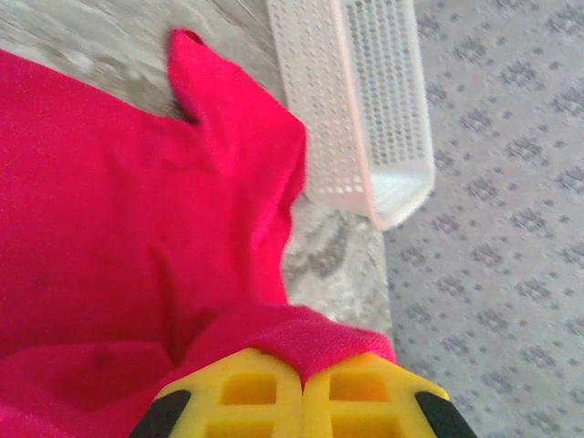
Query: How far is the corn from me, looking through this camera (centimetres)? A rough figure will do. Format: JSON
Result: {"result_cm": null}
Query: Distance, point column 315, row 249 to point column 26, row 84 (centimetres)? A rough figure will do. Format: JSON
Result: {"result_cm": 34}
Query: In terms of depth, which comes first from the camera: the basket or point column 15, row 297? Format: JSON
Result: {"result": "point column 15, row 297"}
